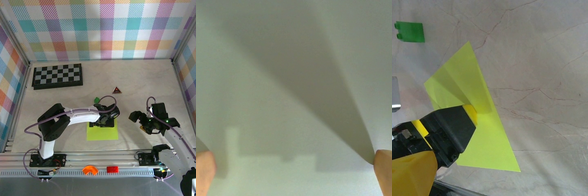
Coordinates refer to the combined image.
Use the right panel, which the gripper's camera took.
Tell me whether the paper at <481, 138> is left or right of the end effector. left
How far forward of the tool tip is the paper at <481, 138>, along the tool axis, in inches? 5.2 inches
